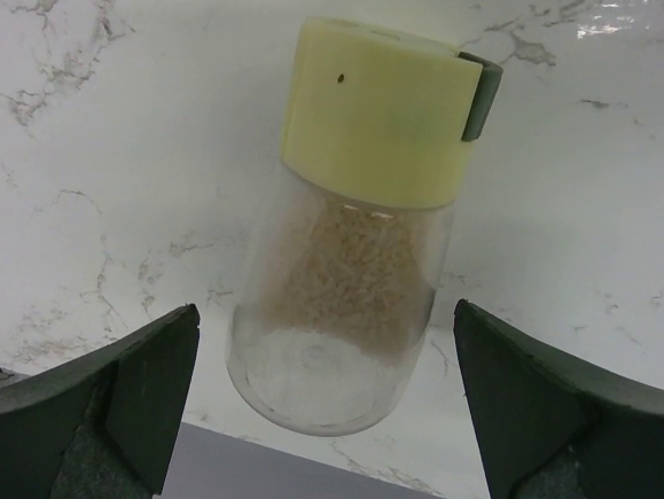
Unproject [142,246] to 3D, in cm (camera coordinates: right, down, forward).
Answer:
(-8.7, -0.2, 20.7)

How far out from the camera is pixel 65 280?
24.2cm

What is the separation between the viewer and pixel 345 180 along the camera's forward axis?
0.101 meters

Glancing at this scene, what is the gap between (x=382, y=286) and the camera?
114 millimetres

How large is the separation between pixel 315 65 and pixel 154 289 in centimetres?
16.2

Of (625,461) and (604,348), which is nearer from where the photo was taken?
(625,461)

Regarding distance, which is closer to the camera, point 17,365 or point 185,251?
point 185,251

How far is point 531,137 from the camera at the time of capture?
0.128 metres

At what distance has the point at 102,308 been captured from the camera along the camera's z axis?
0.244 metres

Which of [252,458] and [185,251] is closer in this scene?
[185,251]

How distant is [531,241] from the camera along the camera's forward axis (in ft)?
0.472

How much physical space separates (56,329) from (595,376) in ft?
0.954

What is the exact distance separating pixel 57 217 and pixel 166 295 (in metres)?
0.064

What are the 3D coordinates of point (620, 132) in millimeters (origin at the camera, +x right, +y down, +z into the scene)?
(77, -31, 120)

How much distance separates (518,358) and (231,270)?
5.18 inches

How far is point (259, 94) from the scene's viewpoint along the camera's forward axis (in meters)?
0.148

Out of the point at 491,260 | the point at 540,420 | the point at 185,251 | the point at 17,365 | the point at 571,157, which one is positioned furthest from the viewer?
the point at 17,365

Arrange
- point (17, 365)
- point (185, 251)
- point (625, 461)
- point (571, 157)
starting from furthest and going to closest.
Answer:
point (17, 365)
point (185, 251)
point (571, 157)
point (625, 461)

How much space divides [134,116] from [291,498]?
266 mm

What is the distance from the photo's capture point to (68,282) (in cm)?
24.2

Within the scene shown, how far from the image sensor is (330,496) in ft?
0.994

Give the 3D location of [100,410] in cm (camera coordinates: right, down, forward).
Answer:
(-4.4, 3.0, 8.4)
